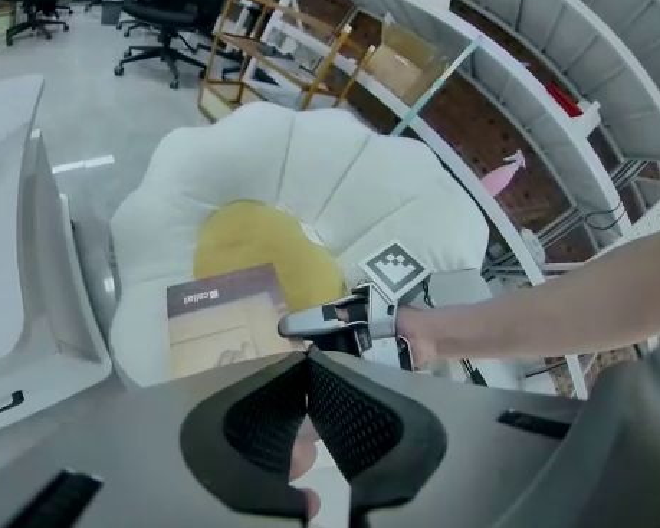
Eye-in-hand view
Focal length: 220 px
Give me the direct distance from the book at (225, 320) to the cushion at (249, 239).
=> 0.228 metres
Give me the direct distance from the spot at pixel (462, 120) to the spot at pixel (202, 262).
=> 1.572 metres
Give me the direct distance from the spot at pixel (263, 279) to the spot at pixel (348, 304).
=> 0.127 metres
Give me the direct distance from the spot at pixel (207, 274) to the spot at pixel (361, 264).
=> 0.290 metres
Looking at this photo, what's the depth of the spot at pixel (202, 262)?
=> 0.377 metres
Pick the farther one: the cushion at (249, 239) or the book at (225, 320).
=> the cushion
